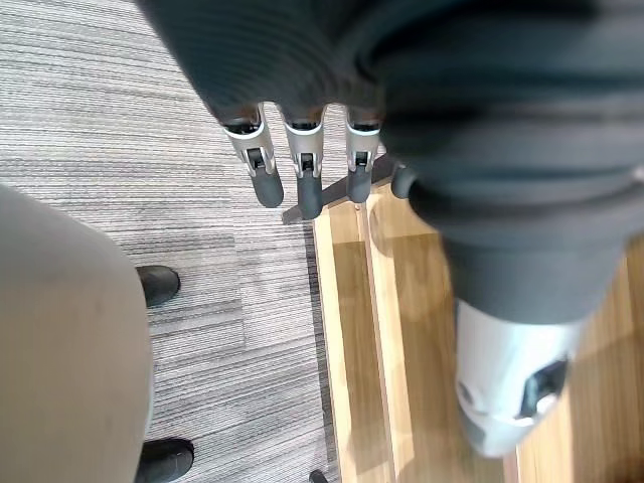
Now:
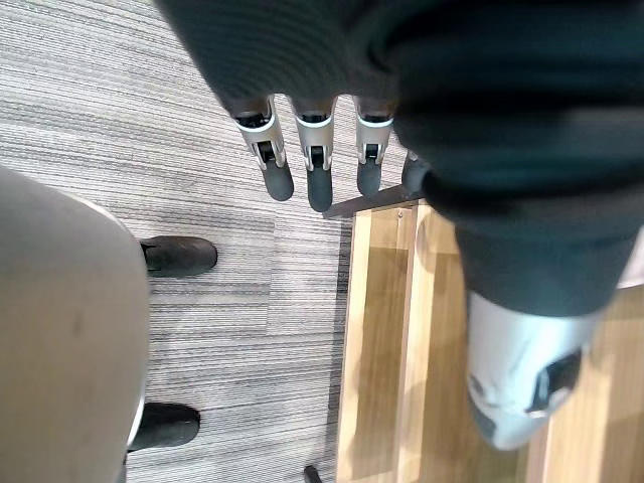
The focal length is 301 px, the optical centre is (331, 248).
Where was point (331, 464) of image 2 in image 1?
[335, 465]
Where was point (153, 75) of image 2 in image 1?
[78, 108]
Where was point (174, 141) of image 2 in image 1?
[112, 171]
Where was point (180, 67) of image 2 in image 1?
[106, 96]
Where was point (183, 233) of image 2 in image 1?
[139, 264]
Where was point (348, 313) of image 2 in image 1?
[324, 313]
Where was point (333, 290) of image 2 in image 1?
[306, 293]
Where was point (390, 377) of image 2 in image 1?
[376, 366]
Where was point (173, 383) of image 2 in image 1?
[157, 418]
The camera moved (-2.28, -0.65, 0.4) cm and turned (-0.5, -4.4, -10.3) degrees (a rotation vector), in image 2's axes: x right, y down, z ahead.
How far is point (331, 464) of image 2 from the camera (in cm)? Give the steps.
Match in image 1: (335, 465)
Lens distortion: small
With the camera's turn undone = (335, 465) rotated by (0.5, 4.4, 10.3) degrees = (320, 460)
Shift in x = 320 − 331 = -11 px
Pixels from centre = 320 − 331 = -11 px
Depth = (focal length × move right − pixels from centre × move ahead) ÷ shift = (301 × (-2.28) − (-11) × 0.4) ÷ (-11) = (-686.28 − (-4.4)) ÷ (-11) = -681.88 ÷ (-11) = 62.0 cm
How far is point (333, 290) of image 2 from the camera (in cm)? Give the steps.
Match in image 1: (306, 293)
Lens distortion: small
With the camera's turn undone = (306, 293) rotated by (0.5, 4.4, 10.3) degrees = (322, 287)
Shift in x = 322 − 333 = -11 px
Pixels from centre = 322 − 331 = -9 px
Depth = (focal length × move right − pixels from centre × move ahead) ÷ shift = (301 × (-2.28) − (-9) × 0.4) ÷ (-11) = (-686.28 − (-3.6)) ÷ (-11) = -682.68 ÷ (-11) = 62.1 cm
